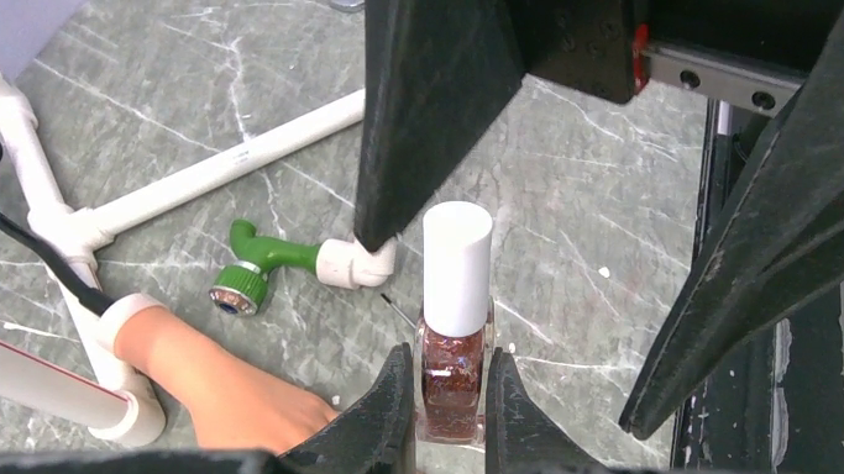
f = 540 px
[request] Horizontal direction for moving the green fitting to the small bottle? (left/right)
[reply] right
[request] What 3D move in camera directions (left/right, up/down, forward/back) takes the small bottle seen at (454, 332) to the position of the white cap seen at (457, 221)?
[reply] 0.1 centimetres to the right / 2.5 centimetres up / 0.9 centimetres back
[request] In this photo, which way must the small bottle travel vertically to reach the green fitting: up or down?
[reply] up
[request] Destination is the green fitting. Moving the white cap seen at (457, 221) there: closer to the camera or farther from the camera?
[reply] farther
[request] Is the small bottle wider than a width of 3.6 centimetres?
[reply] no
